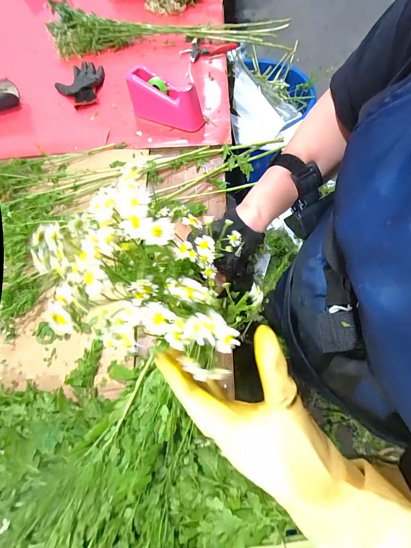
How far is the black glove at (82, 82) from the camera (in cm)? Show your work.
Endpoints: (66, 97), (101, 66)
Physical size ≈ 14.2 cm
Size in the image = √((101 - 66)² + (97 - 66)²) = 47 px
Focal length ≈ 270 px
Distance = focal length · physical size / size in the image = 270 · 14.2 / 47 = 81.6 cm
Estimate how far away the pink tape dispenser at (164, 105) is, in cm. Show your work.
Endpoints: (127, 87), (202, 112)
Physical size ≈ 20.3 cm
Size in the image = √((202 - 127)² + (112 - 87)²) = 79 px
Distance = focal length · physical size / size in the image = 270 · 20.3 / 79 = 69.4 cm
